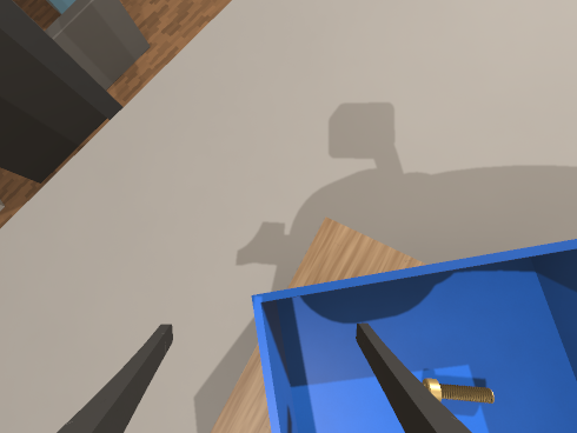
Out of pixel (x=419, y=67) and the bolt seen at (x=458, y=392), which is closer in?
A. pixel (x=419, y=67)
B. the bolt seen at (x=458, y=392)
B.
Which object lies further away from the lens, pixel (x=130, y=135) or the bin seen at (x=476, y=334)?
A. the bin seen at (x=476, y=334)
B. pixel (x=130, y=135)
B.
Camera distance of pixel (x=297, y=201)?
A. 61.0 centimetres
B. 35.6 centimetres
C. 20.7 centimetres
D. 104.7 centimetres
C.
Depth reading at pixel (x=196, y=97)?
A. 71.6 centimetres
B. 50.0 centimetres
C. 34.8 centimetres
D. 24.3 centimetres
D.
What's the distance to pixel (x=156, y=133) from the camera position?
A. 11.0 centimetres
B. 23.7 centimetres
B.
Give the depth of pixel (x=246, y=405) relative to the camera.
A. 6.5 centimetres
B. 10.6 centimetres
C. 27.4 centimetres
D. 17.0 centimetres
D.
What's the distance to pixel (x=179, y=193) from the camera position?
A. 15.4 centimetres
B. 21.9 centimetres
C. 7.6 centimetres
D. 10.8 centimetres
B.
